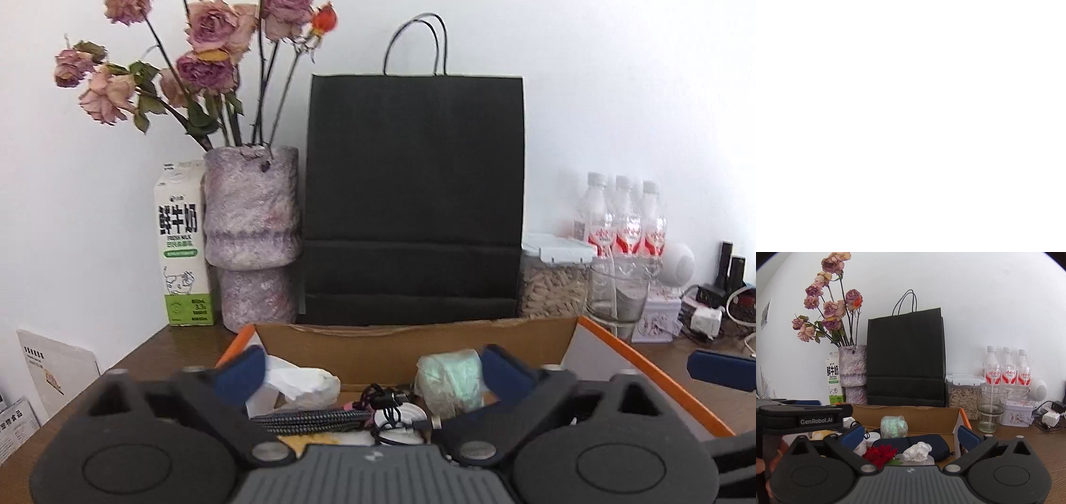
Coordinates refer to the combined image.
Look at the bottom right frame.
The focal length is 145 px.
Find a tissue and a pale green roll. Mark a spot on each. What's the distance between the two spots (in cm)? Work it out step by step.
Tissue: at (917, 451), depth ≈ 17.9 cm
Pale green roll: at (894, 426), depth ≈ 28.9 cm
Gap in the image plane ≈ 4.4 cm
Depth gap = 28.9 - 17.9 = 11.0 cm
Straight-line distance = √(gap in the image plane² + depth gap²) = √(4.4² + 11.0²) = 11.8 cm
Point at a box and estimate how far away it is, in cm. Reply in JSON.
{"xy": [911, 416], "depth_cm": 34.1}
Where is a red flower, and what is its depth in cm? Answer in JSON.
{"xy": [879, 454], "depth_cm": 18.1}
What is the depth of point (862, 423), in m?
0.378
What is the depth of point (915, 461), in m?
0.182
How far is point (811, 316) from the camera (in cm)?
63.4
